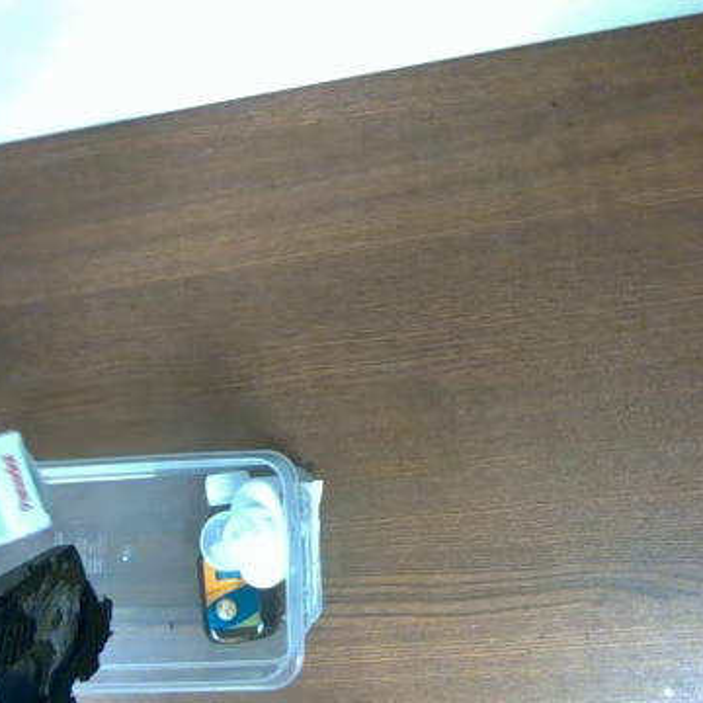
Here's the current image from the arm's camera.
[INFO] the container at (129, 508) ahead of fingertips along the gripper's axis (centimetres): 31.4
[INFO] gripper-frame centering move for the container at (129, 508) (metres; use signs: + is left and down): [0.201, 0.239]
